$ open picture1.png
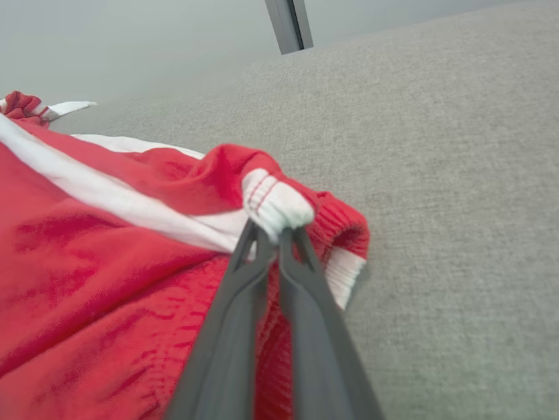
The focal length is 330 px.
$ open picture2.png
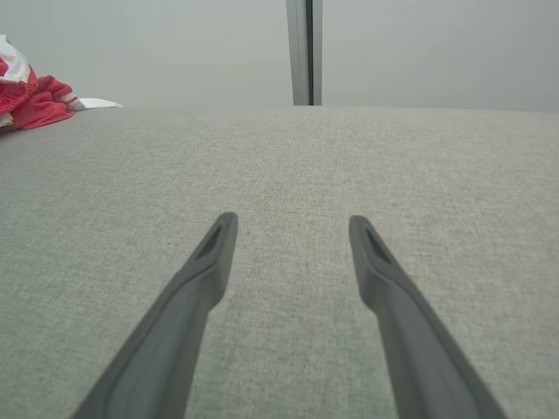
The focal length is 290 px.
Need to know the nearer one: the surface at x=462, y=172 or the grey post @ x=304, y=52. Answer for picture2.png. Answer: It's the surface at x=462, y=172.
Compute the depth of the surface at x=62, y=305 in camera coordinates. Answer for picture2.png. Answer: Around 142 mm.
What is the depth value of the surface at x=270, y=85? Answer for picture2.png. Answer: I'd say 618 mm.
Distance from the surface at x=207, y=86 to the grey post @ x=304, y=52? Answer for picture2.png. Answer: 235 mm or so.
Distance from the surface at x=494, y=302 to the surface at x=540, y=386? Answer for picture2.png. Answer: Somewhere around 33 mm.
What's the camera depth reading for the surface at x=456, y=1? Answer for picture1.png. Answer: It's about 499 mm away.
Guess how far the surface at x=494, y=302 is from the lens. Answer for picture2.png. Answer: 116 mm, roughly.
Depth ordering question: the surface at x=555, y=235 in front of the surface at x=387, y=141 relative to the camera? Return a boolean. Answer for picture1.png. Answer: true
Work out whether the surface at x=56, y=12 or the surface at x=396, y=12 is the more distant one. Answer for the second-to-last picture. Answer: The surface at x=56, y=12 is more distant.
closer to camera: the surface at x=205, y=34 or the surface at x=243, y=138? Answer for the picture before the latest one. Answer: The surface at x=243, y=138, I think.
